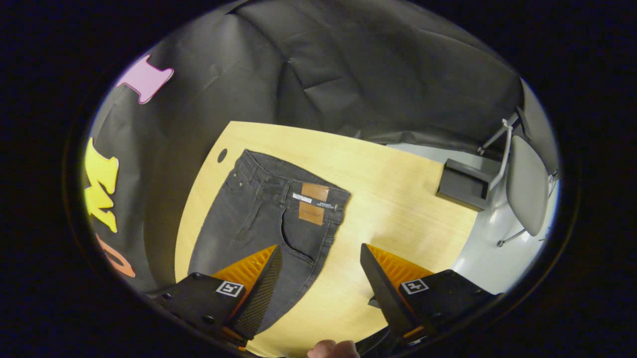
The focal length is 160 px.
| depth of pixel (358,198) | 220 millimeters |
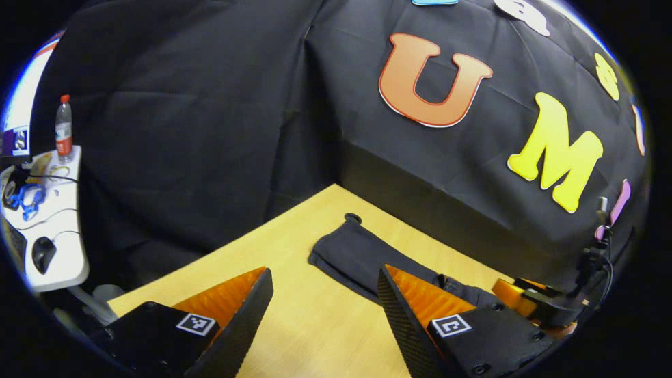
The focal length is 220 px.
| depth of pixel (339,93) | 615 millimeters |
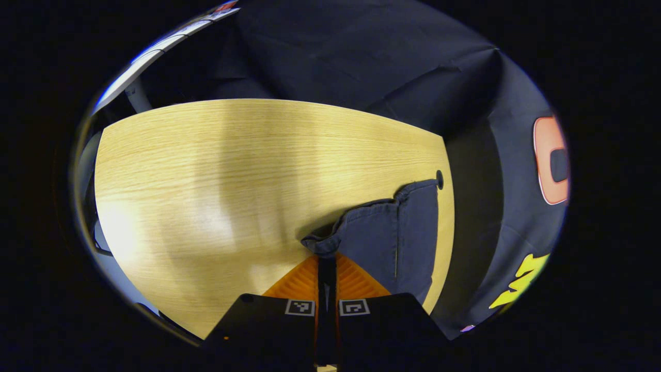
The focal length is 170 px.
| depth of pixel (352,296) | 80 millimeters |
